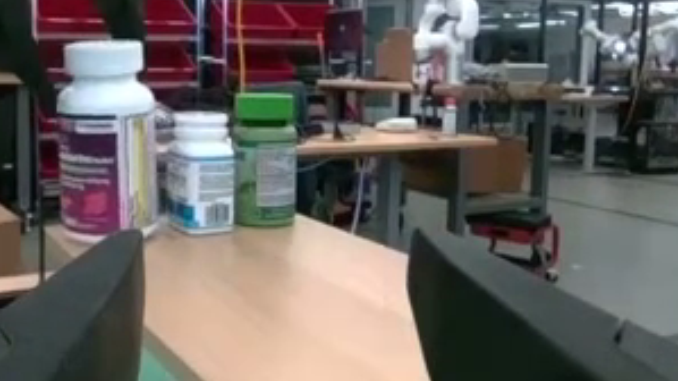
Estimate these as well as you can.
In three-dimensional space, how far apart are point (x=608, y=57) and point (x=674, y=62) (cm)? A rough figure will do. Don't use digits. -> Forty-seven centimetres
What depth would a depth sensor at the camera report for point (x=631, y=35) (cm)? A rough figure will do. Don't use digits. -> Five hundred sixty-three centimetres
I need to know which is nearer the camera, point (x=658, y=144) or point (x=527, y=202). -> Point (x=527, y=202)
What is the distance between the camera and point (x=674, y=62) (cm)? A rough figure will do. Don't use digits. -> Five hundred sixty-eight centimetres
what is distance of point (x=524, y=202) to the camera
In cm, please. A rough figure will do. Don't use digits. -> Three hundred seventy-three centimetres
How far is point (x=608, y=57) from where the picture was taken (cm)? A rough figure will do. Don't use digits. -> Five hundred sixty-two centimetres
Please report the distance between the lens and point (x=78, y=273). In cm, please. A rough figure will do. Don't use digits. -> Eight centimetres
